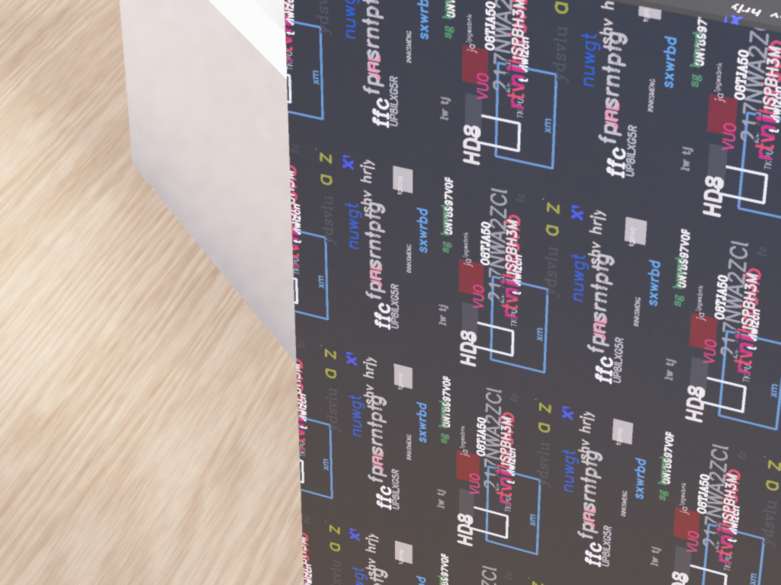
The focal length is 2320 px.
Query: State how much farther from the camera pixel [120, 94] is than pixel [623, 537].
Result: 51.4 cm
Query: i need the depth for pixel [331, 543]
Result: 54.9 cm
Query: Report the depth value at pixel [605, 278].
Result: 47.6 cm
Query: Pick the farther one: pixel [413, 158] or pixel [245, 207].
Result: Pixel [245, 207]
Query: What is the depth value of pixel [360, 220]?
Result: 49.4 cm
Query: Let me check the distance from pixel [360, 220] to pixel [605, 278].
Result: 5.5 cm
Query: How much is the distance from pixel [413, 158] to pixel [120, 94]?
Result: 56.3 cm
